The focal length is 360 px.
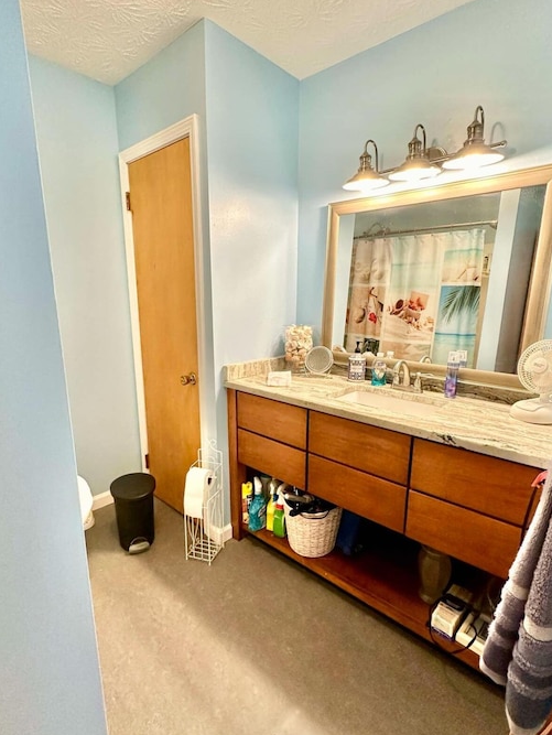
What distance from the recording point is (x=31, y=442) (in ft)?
1.96

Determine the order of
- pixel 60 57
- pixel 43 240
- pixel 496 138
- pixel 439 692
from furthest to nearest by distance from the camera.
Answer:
pixel 60 57, pixel 496 138, pixel 439 692, pixel 43 240

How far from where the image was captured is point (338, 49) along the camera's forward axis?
1.79 metres

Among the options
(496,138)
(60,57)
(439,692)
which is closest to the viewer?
(439,692)

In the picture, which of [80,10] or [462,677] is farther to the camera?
[80,10]

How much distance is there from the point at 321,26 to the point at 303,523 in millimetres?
2255

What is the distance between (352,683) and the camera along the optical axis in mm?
1259

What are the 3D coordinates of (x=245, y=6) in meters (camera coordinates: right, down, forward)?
(-0.12, -1.47, 1.54)

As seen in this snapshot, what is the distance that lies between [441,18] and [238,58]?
89cm

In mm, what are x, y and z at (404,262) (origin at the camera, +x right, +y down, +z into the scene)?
(631, -503, 1764)

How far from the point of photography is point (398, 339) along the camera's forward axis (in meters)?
1.83

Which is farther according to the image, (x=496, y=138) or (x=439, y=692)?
(x=496, y=138)

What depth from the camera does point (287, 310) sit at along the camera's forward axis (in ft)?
7.25

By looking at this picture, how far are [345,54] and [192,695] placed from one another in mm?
2809

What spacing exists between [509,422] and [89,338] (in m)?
2.20

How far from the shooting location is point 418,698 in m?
1.21

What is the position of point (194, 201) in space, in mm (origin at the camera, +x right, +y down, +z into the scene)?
(-386, -793, 1794)

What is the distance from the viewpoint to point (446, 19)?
155cm

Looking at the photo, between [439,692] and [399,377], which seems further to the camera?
[399,377]

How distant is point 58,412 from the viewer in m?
0.62

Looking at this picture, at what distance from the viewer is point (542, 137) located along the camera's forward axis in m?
1.39

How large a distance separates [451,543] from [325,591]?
0.75 meters

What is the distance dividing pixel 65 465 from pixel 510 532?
122 cm
